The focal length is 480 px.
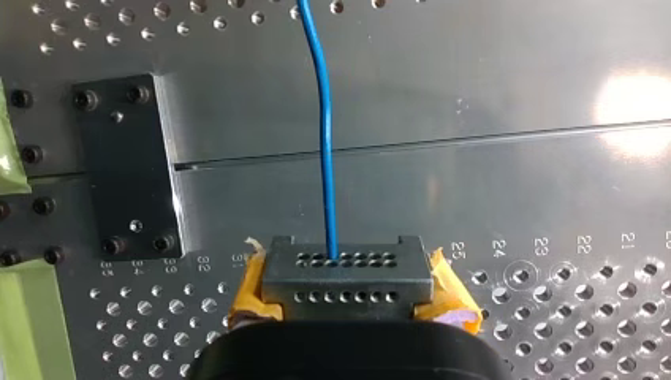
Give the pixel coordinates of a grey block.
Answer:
[345, 269]

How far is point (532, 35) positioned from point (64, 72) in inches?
9.50

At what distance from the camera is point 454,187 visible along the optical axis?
0.786ft

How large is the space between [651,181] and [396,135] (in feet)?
0.398

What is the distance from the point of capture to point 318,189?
0.250m

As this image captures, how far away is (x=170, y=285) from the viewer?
10.82 inches

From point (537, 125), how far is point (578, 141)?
0.020m

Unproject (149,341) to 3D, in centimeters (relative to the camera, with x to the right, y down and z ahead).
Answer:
(-11.2, 8.2, 28.5)

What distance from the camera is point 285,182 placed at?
253 mm

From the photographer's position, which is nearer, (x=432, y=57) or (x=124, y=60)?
(x=432, y=57)

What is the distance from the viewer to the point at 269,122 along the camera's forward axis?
0.812 ft

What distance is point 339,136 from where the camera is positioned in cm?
24.4

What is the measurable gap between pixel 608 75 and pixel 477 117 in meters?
0.060

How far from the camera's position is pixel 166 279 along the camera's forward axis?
0.900 feet

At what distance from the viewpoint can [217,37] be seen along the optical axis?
0.243m

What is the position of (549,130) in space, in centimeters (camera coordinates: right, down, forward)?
(10.1, -3.5, 22.8)

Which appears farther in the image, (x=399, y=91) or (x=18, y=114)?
(x=18, y=114)

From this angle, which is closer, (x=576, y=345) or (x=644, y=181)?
(x=644, y=181)
